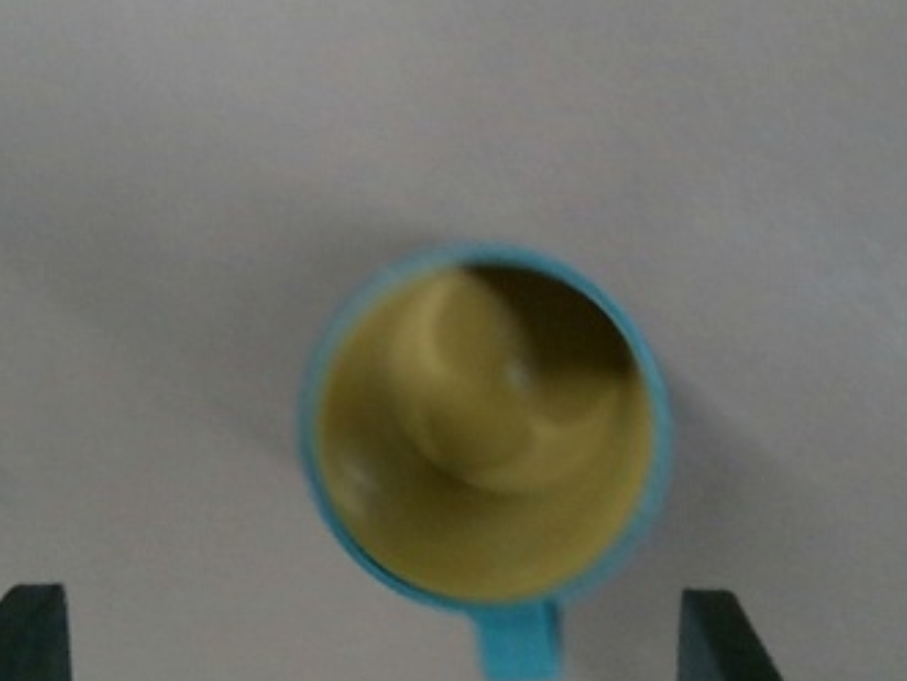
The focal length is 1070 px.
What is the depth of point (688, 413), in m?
0.326
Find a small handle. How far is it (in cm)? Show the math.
Pixel: (520, 635)
Edge pixels: (480, 649), (559, 641)
Size in the image = sqrt((559 - 480)**2 + (649 - 641)**2) = 79 px
Actual size ~ 1.9 cm
Distance = focal length * actual size / size in the image = 1070 * 1.9 / 79 = 25.7 cm
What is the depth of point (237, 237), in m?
0.344
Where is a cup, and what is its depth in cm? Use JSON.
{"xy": [482, 410], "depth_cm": 33.2}
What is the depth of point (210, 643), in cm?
34.5
